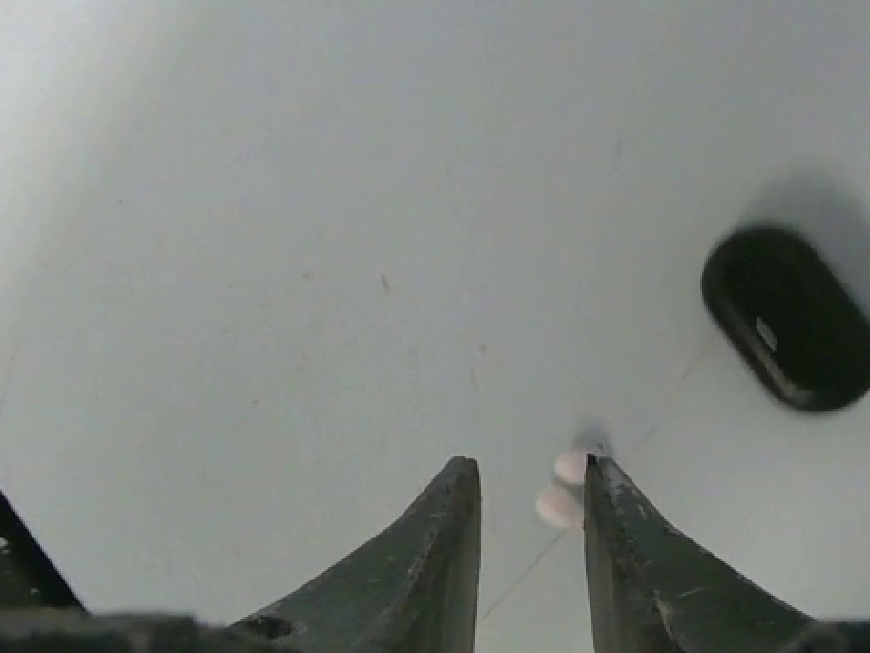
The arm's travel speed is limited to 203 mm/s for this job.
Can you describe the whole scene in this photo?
A gripper with two dark, tapered fingers reaches in from the bottom over a pale, lightly marked surface. Small pale pinkish-white rounded pieces sit by the right finger, and a black rounded oblong object lies at the right side. Most of the rest of the surface is empty.

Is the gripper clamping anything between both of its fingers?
No, its fingers are apart, with the small pale pieces close beside the right finger and not clamped between the two.

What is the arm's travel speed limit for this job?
203 mm/s

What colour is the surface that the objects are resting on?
The surface is a pale greyish white.

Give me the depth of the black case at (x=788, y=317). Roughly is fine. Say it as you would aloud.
twenty-five centimetres

